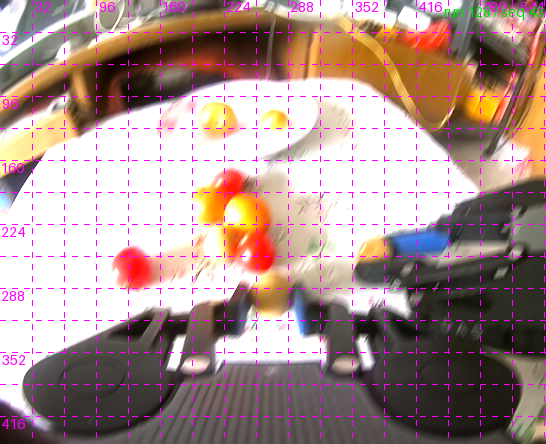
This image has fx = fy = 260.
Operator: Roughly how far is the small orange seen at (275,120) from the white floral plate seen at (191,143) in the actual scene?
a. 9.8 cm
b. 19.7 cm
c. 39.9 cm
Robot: a
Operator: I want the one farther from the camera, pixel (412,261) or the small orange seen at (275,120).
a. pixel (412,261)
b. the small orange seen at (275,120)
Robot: b
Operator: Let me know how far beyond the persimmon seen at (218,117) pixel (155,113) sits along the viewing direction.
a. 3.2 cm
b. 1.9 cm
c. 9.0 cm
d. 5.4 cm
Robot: c
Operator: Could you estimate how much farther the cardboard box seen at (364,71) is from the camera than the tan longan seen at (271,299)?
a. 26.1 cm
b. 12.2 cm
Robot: a
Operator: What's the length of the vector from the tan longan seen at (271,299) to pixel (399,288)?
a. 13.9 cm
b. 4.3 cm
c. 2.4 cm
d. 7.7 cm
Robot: d
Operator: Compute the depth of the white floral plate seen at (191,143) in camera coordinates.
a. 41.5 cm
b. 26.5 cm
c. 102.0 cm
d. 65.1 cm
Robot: b
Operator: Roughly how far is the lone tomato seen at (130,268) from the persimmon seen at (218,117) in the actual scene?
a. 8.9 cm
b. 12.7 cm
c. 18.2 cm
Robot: c
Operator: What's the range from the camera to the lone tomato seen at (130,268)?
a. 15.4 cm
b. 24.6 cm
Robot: a
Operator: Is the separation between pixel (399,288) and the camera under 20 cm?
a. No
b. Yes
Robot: b
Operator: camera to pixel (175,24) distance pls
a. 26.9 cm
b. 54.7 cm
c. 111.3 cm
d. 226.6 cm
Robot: a
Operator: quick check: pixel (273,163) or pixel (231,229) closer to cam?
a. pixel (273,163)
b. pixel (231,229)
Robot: b
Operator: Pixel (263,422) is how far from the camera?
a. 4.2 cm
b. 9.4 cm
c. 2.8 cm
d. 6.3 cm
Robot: a
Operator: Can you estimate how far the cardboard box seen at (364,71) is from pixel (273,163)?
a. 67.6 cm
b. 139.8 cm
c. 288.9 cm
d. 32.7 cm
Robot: d
